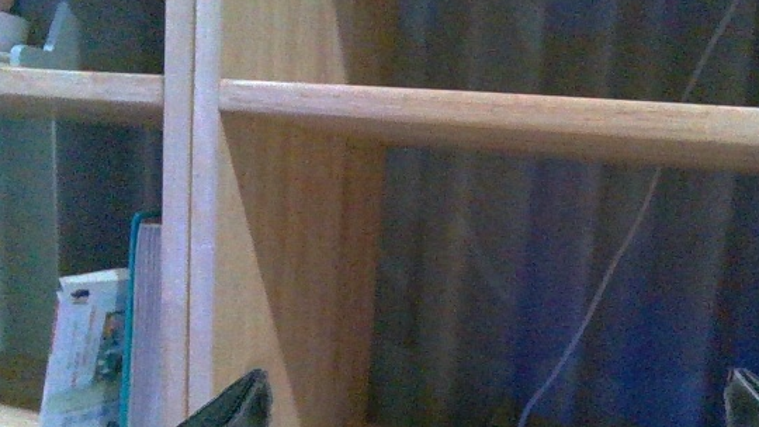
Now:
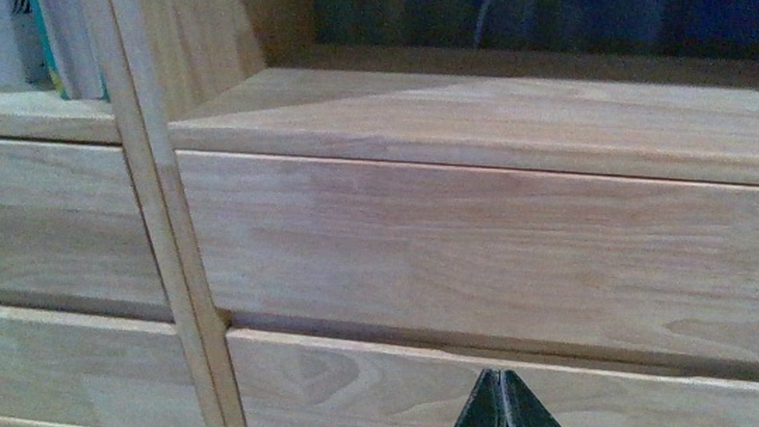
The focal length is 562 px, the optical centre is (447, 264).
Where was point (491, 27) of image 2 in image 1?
[533, 417]
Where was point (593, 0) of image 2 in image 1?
[633, 407]
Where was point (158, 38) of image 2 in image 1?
out of view
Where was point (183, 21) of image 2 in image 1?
out of view
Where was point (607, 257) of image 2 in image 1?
out of view
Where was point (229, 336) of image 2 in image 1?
out of view
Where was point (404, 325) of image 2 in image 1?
out of view
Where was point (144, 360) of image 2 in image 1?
out of view
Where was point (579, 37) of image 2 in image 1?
out of view
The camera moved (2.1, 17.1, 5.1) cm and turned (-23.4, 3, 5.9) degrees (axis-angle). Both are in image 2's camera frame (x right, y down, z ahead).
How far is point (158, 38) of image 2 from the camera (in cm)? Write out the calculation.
Same point in image 1: out of view, so can't triangulate
Depth by eye ≈ 35.1 cm
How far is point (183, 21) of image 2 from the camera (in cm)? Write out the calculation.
Same point in image 1: out of view, so can't triangulate
Depth by eye ≈ 37.5 cm
